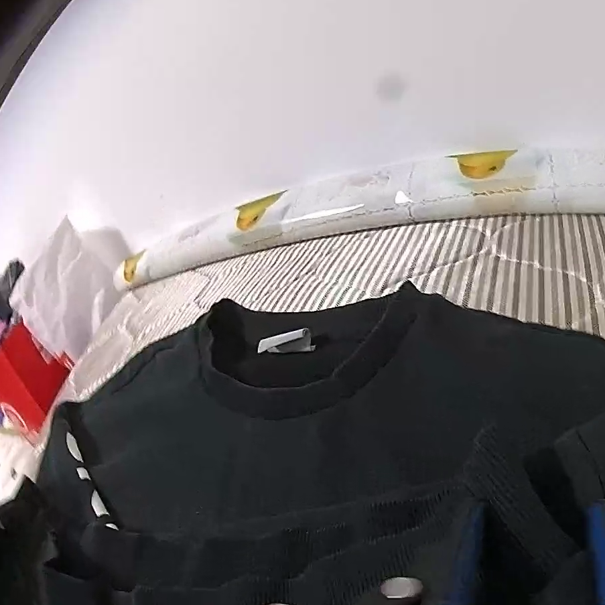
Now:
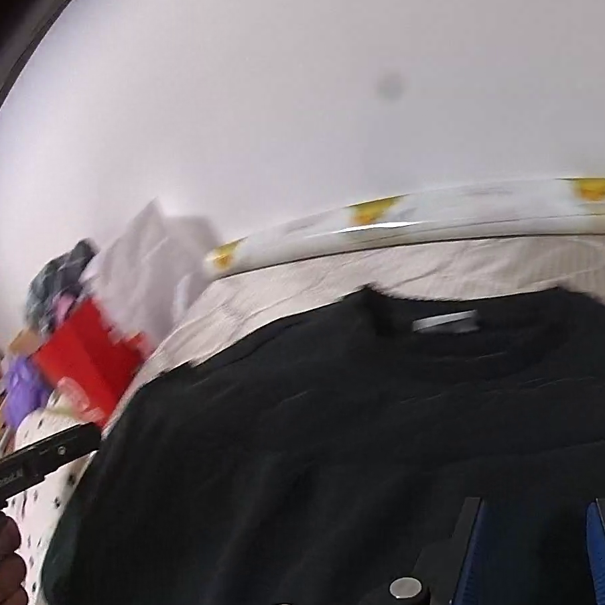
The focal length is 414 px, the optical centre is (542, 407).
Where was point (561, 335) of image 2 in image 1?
[395, 351]
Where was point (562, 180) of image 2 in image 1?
[449, 158]
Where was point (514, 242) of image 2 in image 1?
[393, 233]
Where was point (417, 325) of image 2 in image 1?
[261, 345]
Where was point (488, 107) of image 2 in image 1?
[367, 85]
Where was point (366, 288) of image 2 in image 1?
[222, 304]
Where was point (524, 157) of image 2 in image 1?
[409, 136]
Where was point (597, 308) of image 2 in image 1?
[445, 313]
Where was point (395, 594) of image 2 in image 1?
on the gripper
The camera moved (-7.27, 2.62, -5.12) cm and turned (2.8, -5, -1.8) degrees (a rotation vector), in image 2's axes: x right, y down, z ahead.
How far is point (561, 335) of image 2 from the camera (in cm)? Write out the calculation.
Match in image 1: (395, 351)
Lens distortion: too large to triangulate
Depth by eye ≈ 27.2 cm
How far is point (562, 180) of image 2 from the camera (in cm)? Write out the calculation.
Match in image 1: (449, 158)
Lens distortion: too large to triangulate
Depth by eye ≈ 40.9 cm
